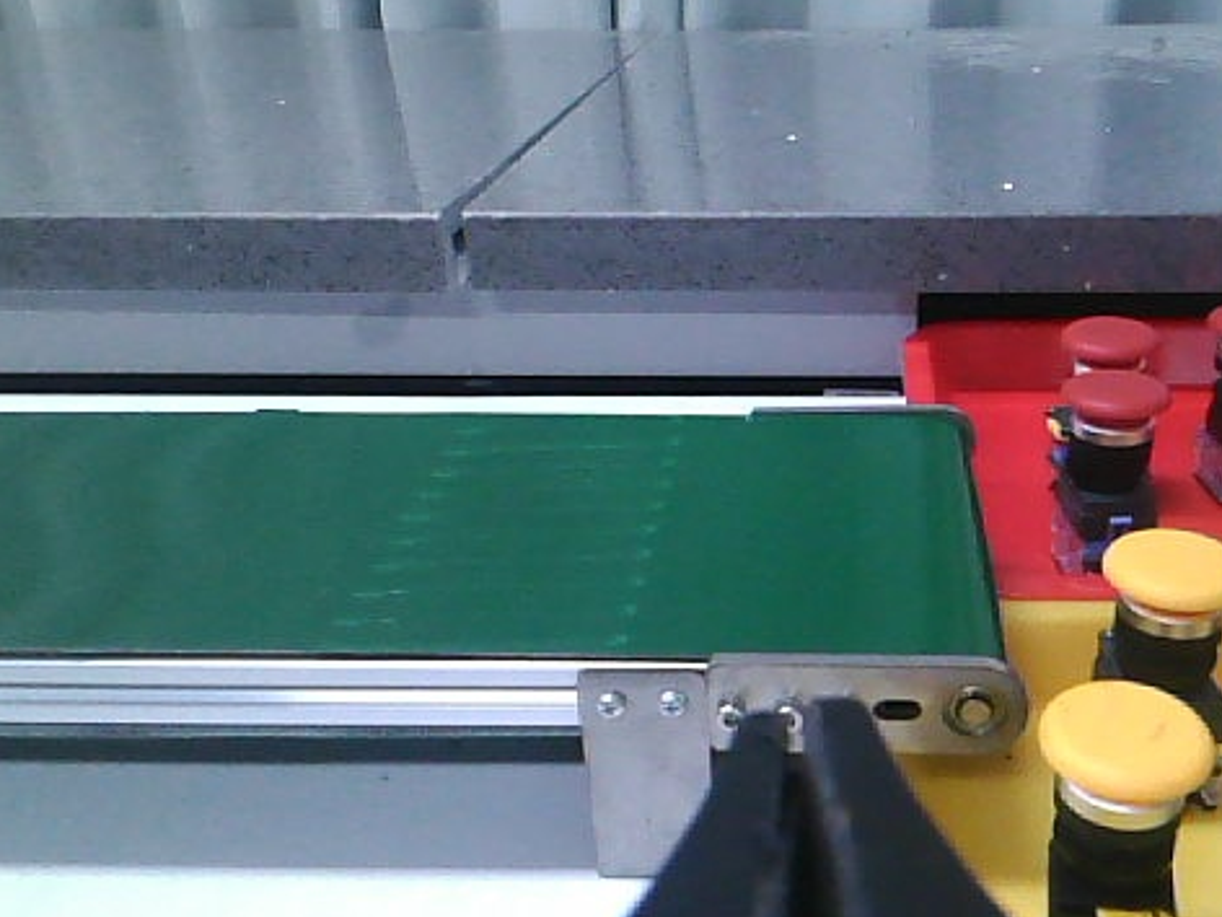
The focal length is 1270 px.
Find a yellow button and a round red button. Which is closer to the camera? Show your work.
Yellow button: at (1122, 739), depth ≈ 28.4 cm
Round red button: at (1109, 397), depth ≈ 44.5 cm
Depths: 28.4 < 44.5
Closer: yellow button
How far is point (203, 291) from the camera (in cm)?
63.2
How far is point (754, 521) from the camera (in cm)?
39.2
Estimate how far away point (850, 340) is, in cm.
63.2
